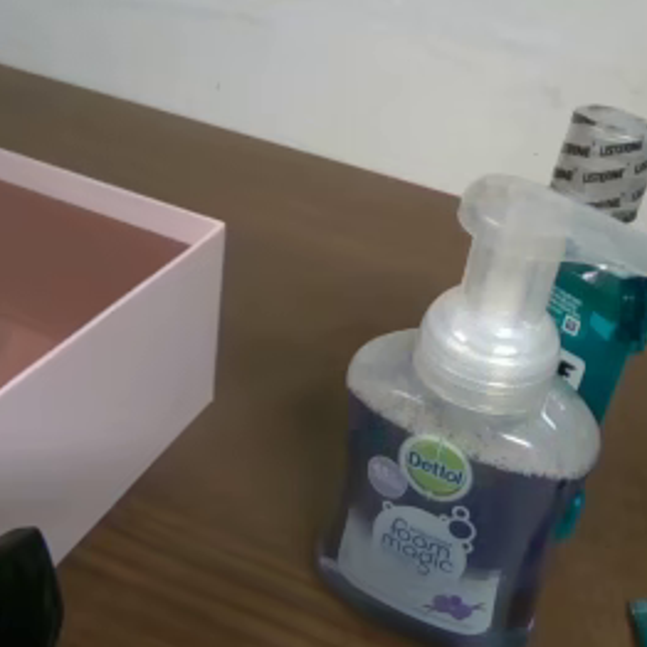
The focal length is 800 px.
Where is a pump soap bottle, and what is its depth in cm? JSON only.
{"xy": [472, 428], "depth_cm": 23.7}
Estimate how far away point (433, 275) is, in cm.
52.3
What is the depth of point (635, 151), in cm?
26.1
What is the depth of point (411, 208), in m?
0.609
